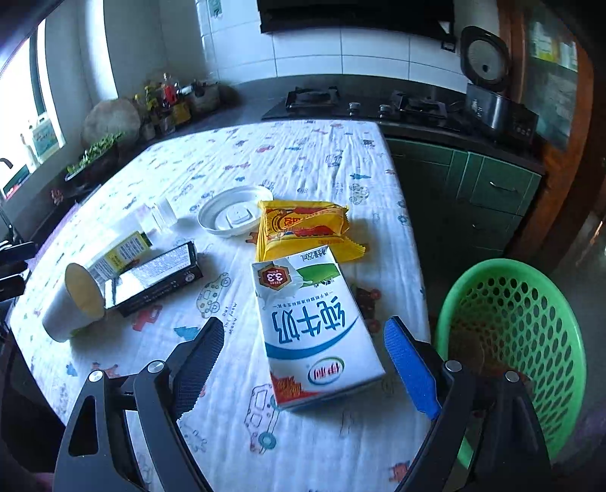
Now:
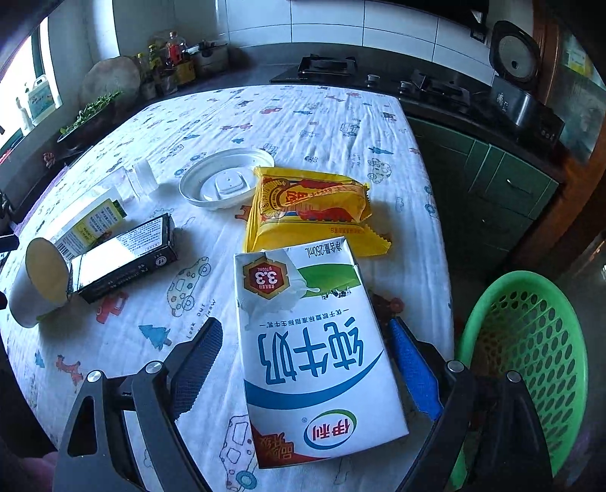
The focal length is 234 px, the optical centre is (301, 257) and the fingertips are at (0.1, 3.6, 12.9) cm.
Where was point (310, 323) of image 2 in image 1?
[307, 303]
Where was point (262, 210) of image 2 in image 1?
[267, 233]
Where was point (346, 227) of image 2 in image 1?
[330, 239]
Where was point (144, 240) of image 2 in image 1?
[174, 262]
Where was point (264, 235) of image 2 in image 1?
[271, 250]
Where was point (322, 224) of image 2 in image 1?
[311, 239]
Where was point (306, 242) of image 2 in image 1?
[301, 251]
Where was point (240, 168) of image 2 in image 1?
[246, 203]
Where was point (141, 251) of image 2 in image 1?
[172, 270]
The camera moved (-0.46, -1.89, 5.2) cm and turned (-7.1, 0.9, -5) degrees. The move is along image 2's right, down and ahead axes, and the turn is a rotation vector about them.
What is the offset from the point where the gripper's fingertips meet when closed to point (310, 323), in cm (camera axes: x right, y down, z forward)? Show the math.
In image 1: (307, 303)
Lens distortion: small
With the camera's turn undone = (307, 303) rotated by (7.1, -0.9, 5) degrees = (301, 274)
Shift in y = 274 - 323 = -49 px
Pixels from centre = 274 - 257 = 17 px
Depth = (focal length * move down - pixels from centre * move ahead) / shift = (234 * (-1.89) - 17 * 5.2) / (-49) = (-442.26 - 88.4) / (-49) = -530.66 / (-49) = 10.8 cm
Right of the camera = (x - centre x) * depth / focal length = (310 - 301) * 10.8 / 234 = 0.4 cm
Down from the camera = (y - centre y) * depth / focal length = (323 - 257) * 10.8 / 234 = 3.0 cm
From the fingertips = (right, down, depth) - fingertips = (0.4, 3.0, 10.8) - (0.1, 3.6, 12.9) = (0.3, -0.6, -2.1) cm
Is that point where the fingertips would close? maybe
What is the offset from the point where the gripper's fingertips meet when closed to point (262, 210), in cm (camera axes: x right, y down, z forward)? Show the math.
In image 1: (267, 233)
Lens distortion: small
With the camera's turn undone = (267, 233) rotated by (7.1, -0.9, 5) degrees = (266, 200)
Shift in y = 200 - 210 = -10 px
Pixels from centre = 200 - 257 = -57 px
Depth = (focal length * move down - pixels from centre * move ahead) / shift = (234 * (-1.89) - (-57) * 5.2) / (-10) = (-442.26 - (-296.4)) / (-10) = -145.86 / (-10) = 14.6 cm
Right of the camera = (x - centre x) * depth / focal length = (262 - 301) * 14.6 / 234 = -2.4 cm
Down from the camera = (y - centre y) * depth / focal length = (210 - 257) * 14.6 / 234 = -2.9 cm
From the fingertips = (right, down, depth) - fingertips = (-2.4, -2.9, 14.6) - (0.1, 3.6, 12.9) = (-2.5, -6.5, 1.7) cm
Is that point where the fingertips would close? no
